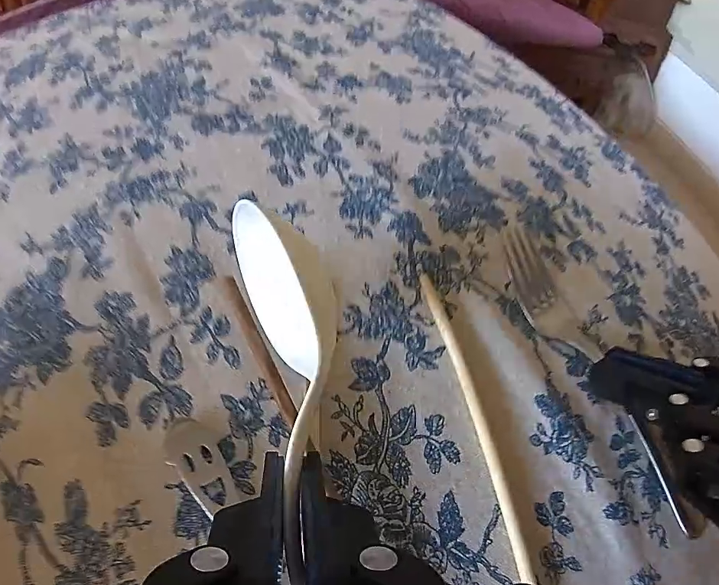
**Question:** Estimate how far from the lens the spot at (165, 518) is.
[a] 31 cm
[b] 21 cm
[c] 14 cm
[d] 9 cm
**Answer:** c

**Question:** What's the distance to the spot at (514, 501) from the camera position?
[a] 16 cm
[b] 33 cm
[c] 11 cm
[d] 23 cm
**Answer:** a

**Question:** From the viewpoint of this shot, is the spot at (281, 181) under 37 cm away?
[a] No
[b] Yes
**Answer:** b

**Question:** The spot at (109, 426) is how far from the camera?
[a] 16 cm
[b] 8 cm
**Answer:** a

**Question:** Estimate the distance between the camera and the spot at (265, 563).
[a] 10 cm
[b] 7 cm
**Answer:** b

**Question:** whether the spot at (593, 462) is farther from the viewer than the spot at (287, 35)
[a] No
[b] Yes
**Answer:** a

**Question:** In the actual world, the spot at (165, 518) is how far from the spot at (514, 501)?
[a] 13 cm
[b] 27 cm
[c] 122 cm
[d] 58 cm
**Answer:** a

